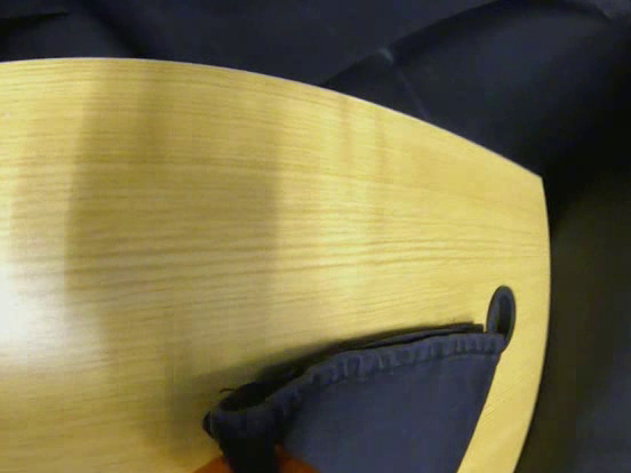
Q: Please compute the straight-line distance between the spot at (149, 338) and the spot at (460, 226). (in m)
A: 0.188 metres.
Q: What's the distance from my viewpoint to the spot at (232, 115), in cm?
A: 13.4 centimetres.
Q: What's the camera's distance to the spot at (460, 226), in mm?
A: 217 millimetres.
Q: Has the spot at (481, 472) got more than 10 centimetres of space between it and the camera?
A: Yep.
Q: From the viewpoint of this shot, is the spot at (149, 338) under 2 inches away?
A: Nope.
